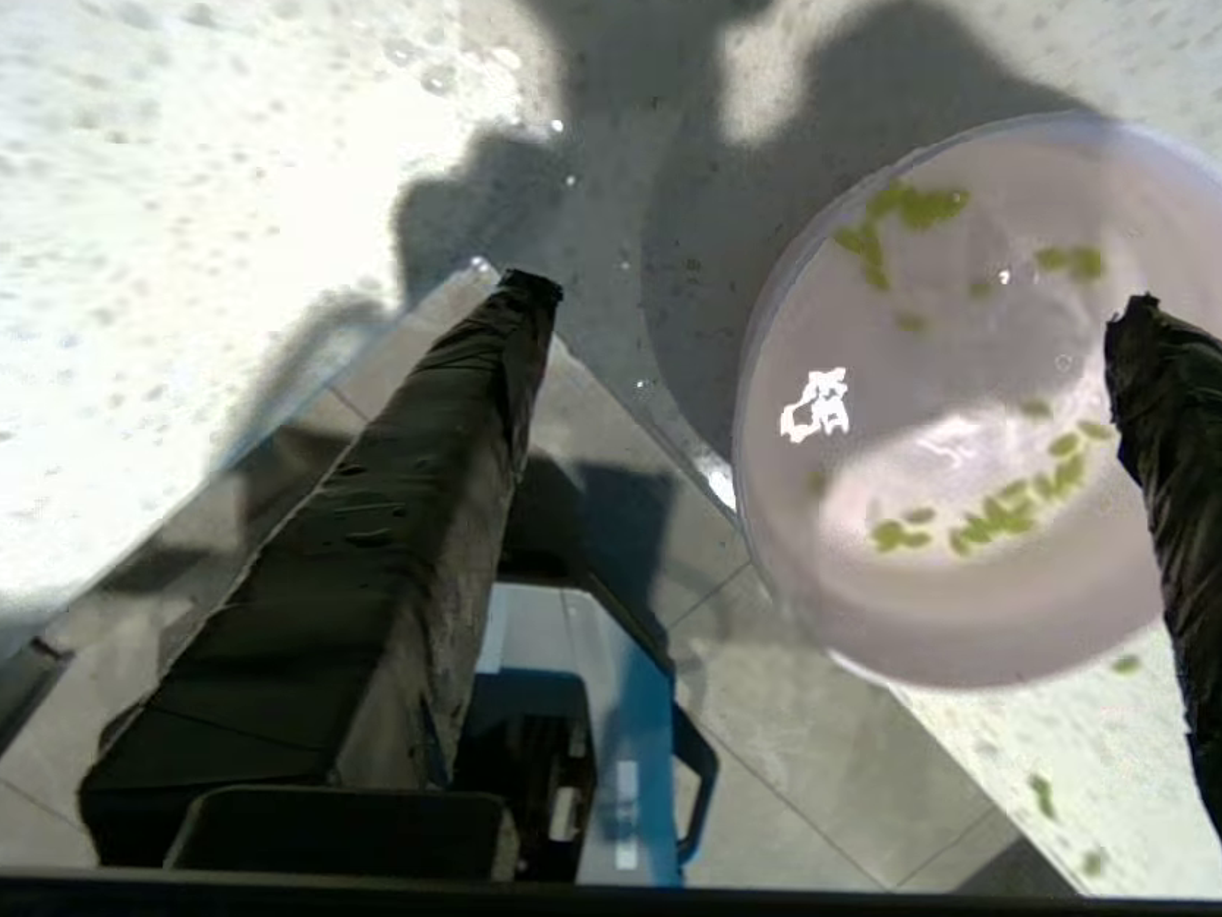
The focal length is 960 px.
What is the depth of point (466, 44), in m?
0.189
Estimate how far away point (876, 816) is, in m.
1.402
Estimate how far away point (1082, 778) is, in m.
0.301
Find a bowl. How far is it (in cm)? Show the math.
Position in the image: (960, 448)
Edges: (837, 656), (1154, 134)
Apparent size = sqrt((1154 - 837)^2 + (656 - 134)^2) = 611 px
True size ≈ 13.2 cm
Distance from the camera = focal length * true size / apparent size = 960 * 13.2 / 611 = 20.7 cm
